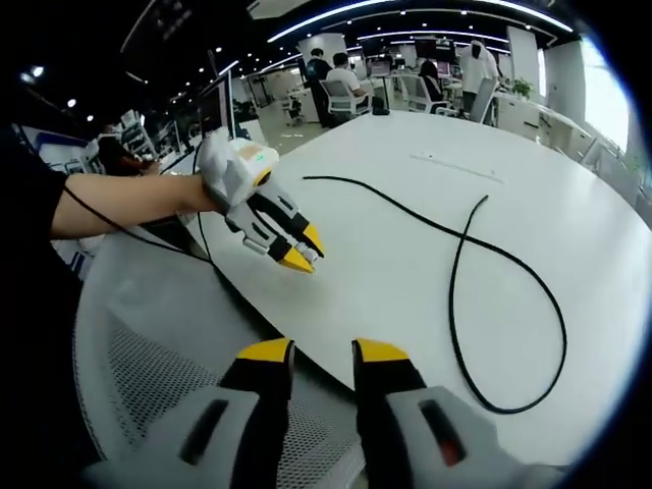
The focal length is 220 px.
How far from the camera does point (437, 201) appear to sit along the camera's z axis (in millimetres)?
413

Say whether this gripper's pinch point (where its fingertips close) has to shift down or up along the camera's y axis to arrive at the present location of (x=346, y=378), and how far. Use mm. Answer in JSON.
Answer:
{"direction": "down", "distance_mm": 97}

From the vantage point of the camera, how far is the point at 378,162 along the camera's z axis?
0.58m

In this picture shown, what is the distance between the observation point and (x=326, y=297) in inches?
12.46

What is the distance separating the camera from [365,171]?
557 millimetres

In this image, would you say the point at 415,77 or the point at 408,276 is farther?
the point at 415,77

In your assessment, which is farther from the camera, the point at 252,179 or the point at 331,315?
the point at 331,315

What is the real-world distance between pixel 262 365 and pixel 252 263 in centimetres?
34.4

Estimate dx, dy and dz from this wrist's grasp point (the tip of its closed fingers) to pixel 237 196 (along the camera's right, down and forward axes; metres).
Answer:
(-0.097, -0.115, 0.081)

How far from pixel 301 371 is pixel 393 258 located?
0.22 m

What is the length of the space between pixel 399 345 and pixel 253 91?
665.7 centimetres

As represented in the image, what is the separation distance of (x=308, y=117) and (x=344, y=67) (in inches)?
89.75

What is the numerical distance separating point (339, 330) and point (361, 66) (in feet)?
14.39

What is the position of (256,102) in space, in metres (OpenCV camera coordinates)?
(-1.993, -4.085, 4.819)

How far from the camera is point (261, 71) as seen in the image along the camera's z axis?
166.42 inches

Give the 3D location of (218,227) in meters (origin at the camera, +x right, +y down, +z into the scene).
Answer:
(-0.292, -0.054, 0.527)

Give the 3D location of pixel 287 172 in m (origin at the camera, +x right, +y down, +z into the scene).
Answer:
(-0.127, -0.242, 0.659)

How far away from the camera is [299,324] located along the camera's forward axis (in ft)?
0.97

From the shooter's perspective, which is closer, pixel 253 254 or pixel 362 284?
pixel 362 284

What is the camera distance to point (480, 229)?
334 millimetres

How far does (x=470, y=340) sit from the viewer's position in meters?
0.22

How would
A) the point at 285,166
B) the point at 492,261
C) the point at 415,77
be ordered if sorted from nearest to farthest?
the point at 492,261 < the point at 285,166 < the point at 415,77

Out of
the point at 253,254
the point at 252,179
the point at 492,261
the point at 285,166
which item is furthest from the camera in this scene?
the point at 285,166

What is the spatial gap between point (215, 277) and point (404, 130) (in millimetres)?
852

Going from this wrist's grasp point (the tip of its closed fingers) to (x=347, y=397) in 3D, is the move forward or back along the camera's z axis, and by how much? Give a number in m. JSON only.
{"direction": "forward", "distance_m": 0.083}

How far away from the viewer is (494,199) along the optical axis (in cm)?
38.1

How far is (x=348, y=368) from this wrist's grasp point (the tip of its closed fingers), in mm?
144
